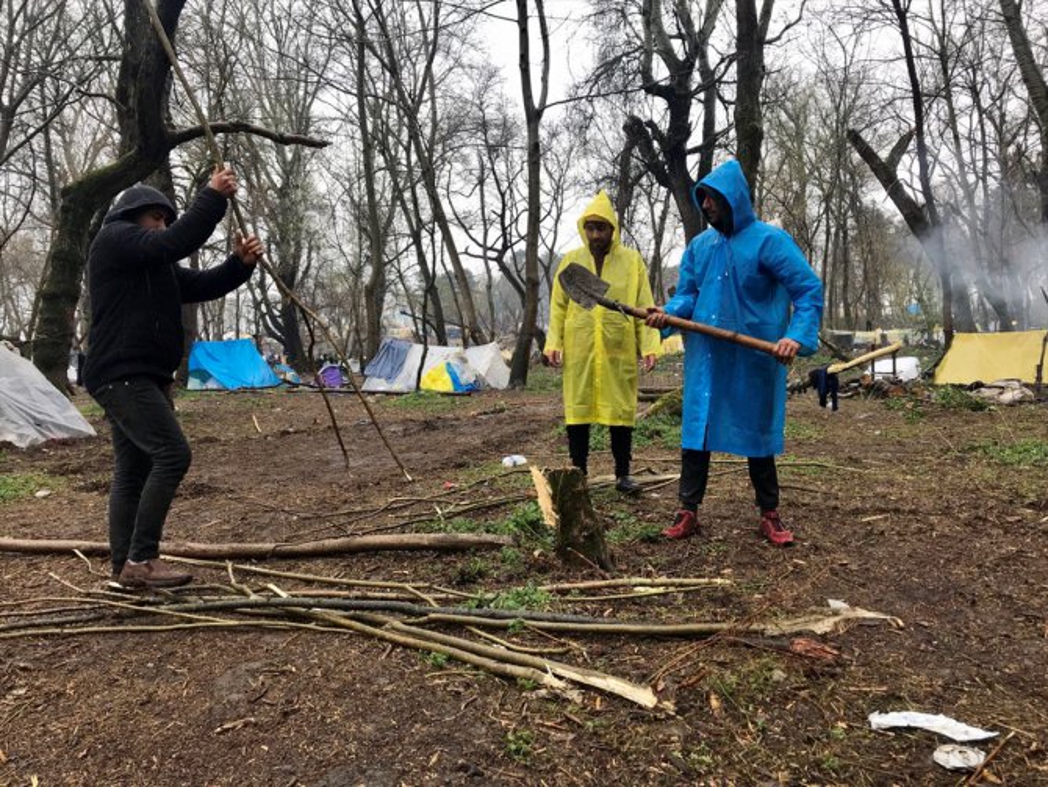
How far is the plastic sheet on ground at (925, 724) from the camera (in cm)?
212.5
